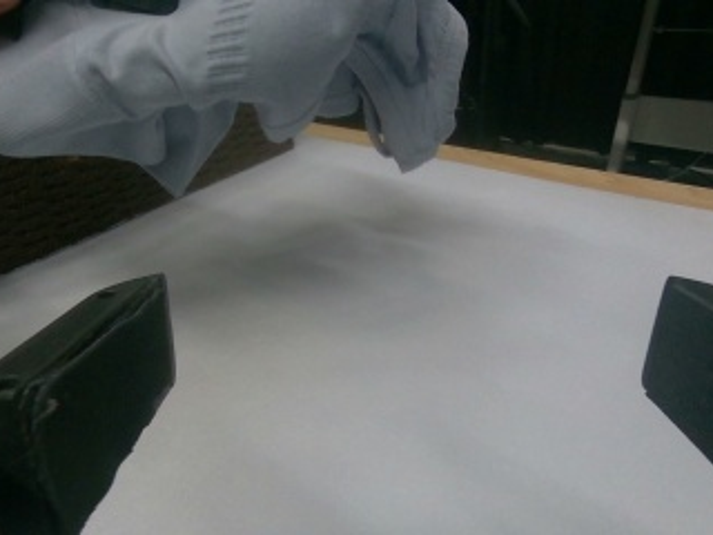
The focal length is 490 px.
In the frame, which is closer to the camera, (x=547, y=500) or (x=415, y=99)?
(x=547, y=500)

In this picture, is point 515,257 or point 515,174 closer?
point 515,257

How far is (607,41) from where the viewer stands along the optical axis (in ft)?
5.93

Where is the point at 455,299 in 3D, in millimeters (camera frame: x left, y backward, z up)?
(-62, -306, -20)

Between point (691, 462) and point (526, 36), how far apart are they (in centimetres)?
210.2

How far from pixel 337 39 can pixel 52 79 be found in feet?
0.41

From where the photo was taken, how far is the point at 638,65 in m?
1.44

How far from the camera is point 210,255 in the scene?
371 millimetres

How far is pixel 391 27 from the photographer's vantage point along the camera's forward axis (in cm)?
24.2

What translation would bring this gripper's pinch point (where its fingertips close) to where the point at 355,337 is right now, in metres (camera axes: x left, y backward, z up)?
(0.010, -0.170, -0.034)

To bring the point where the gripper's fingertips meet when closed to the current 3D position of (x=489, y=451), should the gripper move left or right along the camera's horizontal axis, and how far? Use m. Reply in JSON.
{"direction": "right", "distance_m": 0.049}

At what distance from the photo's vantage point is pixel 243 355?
27.5cm

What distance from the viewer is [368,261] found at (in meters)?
0.35

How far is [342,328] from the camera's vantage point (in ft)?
0.95

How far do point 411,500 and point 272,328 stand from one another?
0.440ft

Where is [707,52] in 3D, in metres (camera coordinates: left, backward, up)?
(-1.172, -1.601, 0.719)

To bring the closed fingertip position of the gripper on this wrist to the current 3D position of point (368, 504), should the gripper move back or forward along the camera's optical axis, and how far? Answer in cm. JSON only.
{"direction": "forward", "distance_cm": 8.4}

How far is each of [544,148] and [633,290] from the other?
202.1cm

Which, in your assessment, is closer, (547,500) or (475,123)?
(547,500)

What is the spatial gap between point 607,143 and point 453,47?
2.04 metres

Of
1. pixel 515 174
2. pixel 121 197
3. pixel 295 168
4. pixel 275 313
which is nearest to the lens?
pixel 275 313

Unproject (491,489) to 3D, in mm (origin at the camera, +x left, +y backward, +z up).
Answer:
(-55, -198, -91)

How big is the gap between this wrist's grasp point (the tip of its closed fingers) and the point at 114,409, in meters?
0.06

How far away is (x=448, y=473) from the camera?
205 mm

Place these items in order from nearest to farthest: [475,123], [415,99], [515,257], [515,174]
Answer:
[415,99] → [515,257] → [515,174] → [475,123]

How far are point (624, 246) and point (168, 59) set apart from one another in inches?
12.42

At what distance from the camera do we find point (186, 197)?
466 millimetres
